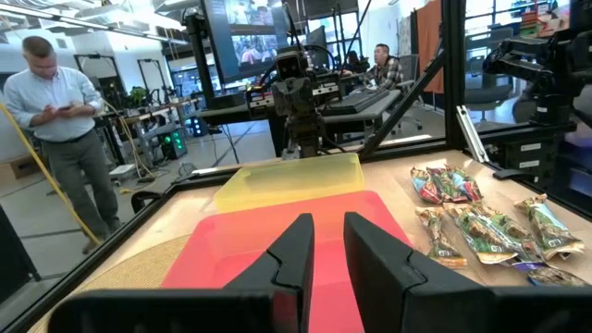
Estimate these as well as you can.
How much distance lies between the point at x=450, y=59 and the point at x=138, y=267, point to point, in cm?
About 74.7 centimeters, straight-line.
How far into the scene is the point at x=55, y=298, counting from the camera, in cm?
The depth is 42.5 centimeters.
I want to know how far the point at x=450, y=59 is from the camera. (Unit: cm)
It's 67.3 centimeters away.
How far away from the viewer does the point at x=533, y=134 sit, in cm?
I'd estimate 71.7 centimeters.
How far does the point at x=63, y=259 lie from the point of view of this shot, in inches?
Around 90.8 inches.
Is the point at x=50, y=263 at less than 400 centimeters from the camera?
Yes
